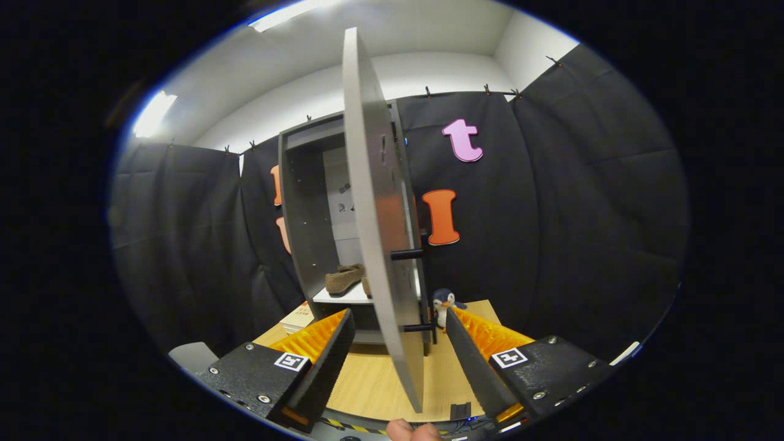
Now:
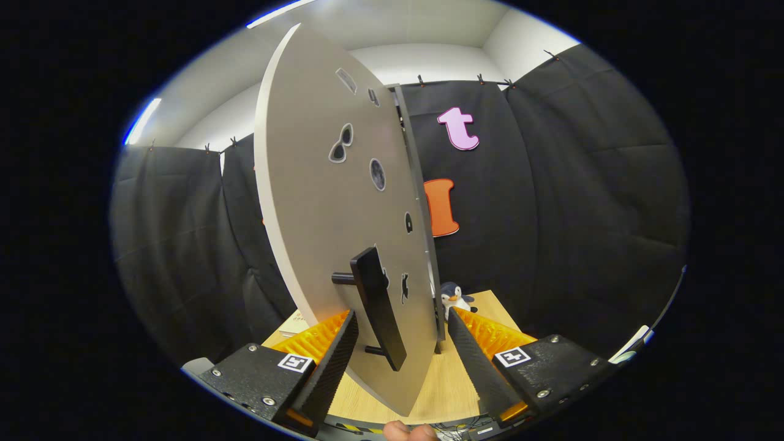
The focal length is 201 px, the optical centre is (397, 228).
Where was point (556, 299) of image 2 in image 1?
[554, 312]
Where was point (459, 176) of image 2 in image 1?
[462, 186]
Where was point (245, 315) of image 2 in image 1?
[251, 307]
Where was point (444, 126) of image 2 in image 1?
[449, 138]
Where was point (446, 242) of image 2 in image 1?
[446, 251]
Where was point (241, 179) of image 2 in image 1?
[258, 180]
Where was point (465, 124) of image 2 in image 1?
[470, 135]
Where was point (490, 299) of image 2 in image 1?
[486, 308]
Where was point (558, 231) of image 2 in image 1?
[559, 243]
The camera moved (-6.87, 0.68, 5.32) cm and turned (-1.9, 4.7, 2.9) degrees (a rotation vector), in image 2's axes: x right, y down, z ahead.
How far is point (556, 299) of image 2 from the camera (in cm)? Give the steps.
In image 1: (554, 312)
Lens distortion: too large to triangulate
Depth by eye ≈ 82.6 cm
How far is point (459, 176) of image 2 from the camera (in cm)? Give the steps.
In image 1: (462, 186)
Lens distortion: too large to triangulate
Depth by eye ≈ 89.0 cm
